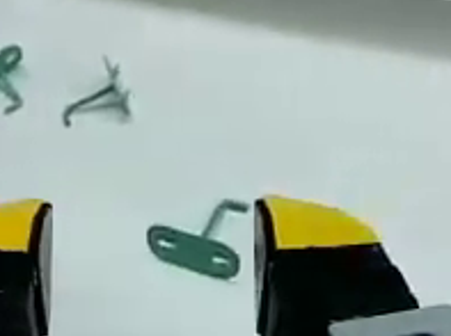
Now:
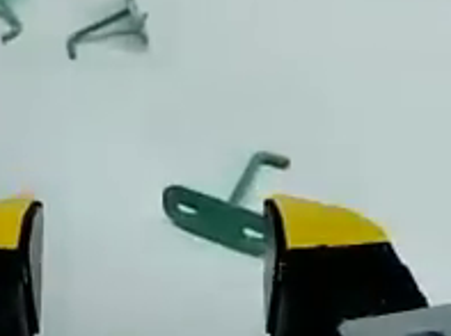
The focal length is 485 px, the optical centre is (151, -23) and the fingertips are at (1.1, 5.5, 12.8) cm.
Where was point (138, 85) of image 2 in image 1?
[125, 148]
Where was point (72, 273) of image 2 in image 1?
[71, 299]
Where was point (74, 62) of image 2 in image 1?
[68, 130]
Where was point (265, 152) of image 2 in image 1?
[230, 200]
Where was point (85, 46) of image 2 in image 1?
[77, 117]
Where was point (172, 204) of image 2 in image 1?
[155, 240]
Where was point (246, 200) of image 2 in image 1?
[216, 233]
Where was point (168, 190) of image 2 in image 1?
[151, 229]
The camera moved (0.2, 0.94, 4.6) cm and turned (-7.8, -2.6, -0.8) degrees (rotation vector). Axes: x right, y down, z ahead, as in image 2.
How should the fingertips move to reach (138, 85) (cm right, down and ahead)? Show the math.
Same point in image 1: (125, 148)
Lens distortion: small
Without the rotation = (125, 148) rotated by (7.8, 2.6, 0.8) degrees = (146, 76)
Parallax in y = 76 - 85 = -9 px, too small to triangulate
Depth ≈ 22.5 cm
Right of the camera = (x - centre x) · depth / focal length = (138 - 151) · 22.5 / 485 = -0.6 cm
Down from the camera = (y - centre y) · depth / focal length = (85 - (-23)) · 22.5 / 485 = 5.0 cm
Offset = (right, down, depth) - fingertips = (-0.6, 5.0, 22.5) - (1.1, 5.5, 12.8) = (-1.7, -0.5, 9.7) cm
Would the fingertips close on that exact spot? no
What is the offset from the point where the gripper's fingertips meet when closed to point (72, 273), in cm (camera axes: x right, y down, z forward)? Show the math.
Same point in image 1: (71, 299)
Lens distortion: too large to triangulate
Depth ≈ 15.3 cm
Right of the camera ≈ -2.9 cm
Down from the camera ≈ 10.9 cm
Offset = (right, down, depth) - fingertips = (-2.9, 10.9, 15.3) - (1.1, 5.5, 12.8) = (-4.0, 5.4, 2.5) cm
Would the fingertips close on that exact spot? no
